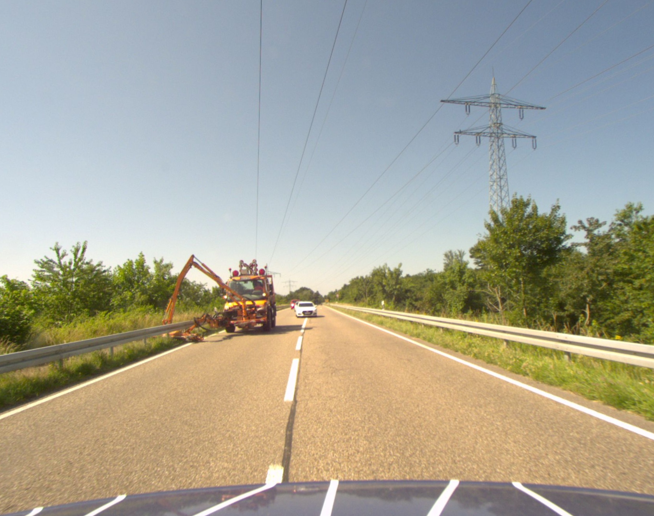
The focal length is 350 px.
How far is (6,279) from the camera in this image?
1795 centimetres

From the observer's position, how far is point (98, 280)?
886 inches

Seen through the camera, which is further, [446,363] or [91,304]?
[91,304]

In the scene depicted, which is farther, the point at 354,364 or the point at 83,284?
the point at 83,284

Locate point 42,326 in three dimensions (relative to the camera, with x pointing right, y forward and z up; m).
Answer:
(-9.50, 11.92, -2.35)

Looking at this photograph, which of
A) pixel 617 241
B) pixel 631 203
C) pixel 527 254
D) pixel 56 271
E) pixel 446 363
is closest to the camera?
pixel 446 363

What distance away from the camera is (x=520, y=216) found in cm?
2007

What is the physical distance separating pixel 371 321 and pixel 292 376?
1489 centimetres

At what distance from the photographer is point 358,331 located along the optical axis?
1704 centimetres

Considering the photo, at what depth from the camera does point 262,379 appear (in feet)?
24.2

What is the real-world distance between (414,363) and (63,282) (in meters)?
20.5

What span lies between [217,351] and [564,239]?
19.9 metres

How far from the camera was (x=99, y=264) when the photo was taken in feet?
71.0

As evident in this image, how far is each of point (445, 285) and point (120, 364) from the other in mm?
27157

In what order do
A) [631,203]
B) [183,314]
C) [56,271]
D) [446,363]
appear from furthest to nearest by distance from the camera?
[183,314] > [56,271] > [631,203] > [446,363]

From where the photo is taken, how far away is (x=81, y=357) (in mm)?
7992

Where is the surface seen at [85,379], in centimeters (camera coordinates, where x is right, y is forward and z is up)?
(-518, 750, -262)

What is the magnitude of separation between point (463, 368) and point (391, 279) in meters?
34.9

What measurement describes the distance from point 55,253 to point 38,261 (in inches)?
37.7

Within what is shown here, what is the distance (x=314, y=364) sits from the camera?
29.7ft

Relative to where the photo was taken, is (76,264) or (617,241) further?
(76,264)

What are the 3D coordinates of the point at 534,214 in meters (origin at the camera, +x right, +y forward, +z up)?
(12.50, 21.47, 2.49)

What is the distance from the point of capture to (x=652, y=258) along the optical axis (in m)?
9.41
